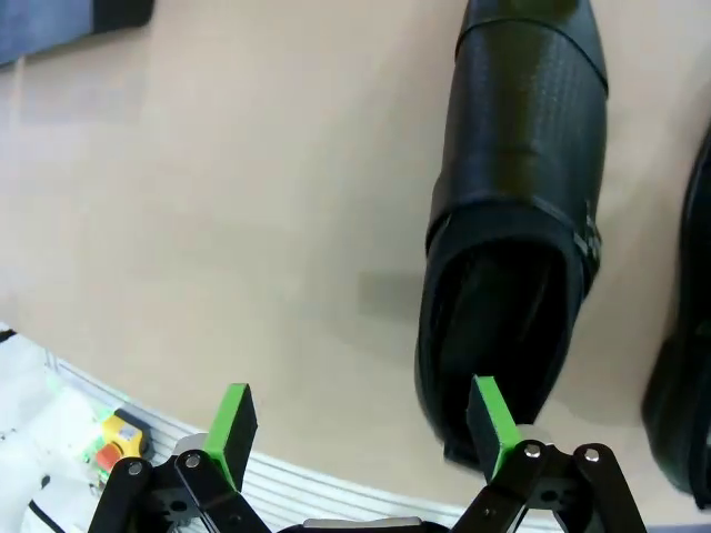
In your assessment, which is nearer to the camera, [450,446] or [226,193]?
[450,446]

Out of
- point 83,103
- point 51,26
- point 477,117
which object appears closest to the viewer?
point 477,117

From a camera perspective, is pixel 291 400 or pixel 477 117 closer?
pixel 477 117

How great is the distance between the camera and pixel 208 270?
0.950ft

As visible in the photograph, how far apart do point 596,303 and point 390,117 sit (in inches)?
6.75

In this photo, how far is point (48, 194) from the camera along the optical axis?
323 mm

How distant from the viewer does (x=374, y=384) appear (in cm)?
28.0

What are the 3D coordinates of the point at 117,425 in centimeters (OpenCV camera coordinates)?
(-40.2, 25.6, 55.7)

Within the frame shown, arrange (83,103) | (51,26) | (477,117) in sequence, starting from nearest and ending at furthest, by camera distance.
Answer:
(477,117) → (51,26) → (83,103)

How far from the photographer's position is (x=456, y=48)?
186mm

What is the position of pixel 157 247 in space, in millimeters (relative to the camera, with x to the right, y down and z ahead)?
(-162, -21, 297)

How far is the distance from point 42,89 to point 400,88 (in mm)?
365

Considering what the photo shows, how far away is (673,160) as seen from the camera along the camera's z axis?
185 mm

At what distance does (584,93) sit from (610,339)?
0.157m

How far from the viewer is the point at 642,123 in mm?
185

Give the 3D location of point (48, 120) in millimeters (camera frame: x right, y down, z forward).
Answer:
(-310, -153, 298)

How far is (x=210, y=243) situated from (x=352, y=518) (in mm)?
462

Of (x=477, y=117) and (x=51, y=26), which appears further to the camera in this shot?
(x=51, y=26)

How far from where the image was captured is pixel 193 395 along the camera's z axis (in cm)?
33.5

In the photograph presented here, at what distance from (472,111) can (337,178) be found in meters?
0.106

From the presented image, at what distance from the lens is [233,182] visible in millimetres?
263

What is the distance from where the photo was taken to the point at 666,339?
21.5 centimetres

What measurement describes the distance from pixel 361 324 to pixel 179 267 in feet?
0.495
